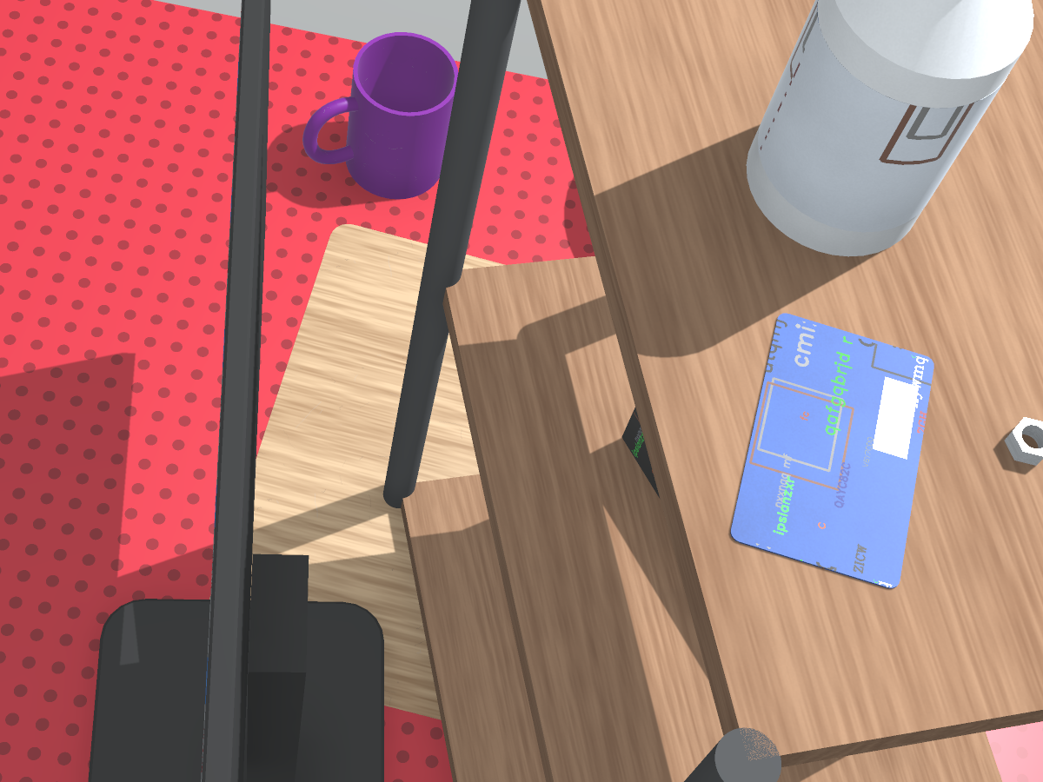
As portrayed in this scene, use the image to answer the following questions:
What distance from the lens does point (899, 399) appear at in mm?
539

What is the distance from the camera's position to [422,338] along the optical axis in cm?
88.2

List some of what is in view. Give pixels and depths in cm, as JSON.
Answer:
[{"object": "nut", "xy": [1019, 445], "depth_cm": 53.0}, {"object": "mug", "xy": [386, 135], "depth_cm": 112.2}]

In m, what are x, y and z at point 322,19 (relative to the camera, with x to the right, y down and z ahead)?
(-0.186, -0.347, 1.551)

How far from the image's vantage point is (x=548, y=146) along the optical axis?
1.23 m

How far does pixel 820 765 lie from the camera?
0.75 m

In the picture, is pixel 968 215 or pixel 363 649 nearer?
pixel 968 215

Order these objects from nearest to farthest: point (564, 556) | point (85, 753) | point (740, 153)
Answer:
1. point (740, 153)
2. point (564, 556)
3. point (85, 753)

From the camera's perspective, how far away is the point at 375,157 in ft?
3.76

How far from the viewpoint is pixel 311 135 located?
112.4 cm

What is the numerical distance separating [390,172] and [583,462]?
1.379 ft

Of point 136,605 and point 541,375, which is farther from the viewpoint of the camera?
point 136,605

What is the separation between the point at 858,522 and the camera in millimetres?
515

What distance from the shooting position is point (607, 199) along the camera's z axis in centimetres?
56.1

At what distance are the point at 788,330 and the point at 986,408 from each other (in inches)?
2.72

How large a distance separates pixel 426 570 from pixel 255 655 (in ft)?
1.05

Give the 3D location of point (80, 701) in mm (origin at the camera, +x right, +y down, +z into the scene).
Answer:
(-261, 184, 982)

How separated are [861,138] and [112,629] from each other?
2.090 ft
